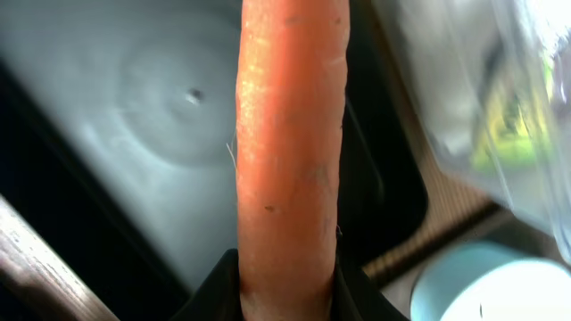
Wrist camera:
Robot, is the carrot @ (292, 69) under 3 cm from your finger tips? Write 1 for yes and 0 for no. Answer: 0
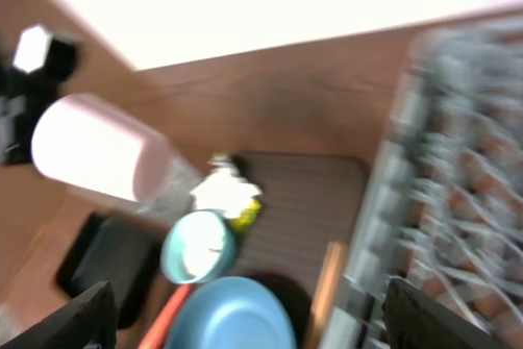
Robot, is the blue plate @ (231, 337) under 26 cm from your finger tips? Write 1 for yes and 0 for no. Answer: 0
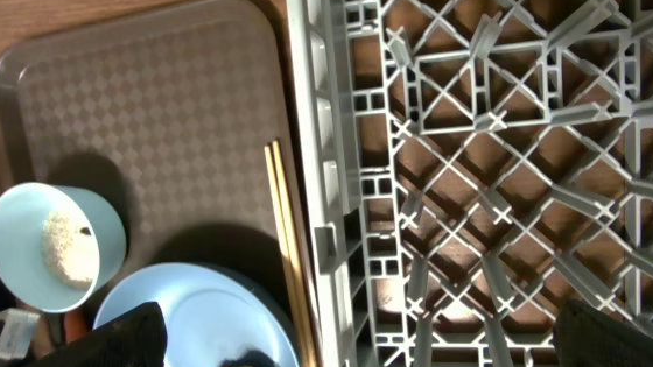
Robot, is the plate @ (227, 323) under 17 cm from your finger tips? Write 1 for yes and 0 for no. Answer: 0
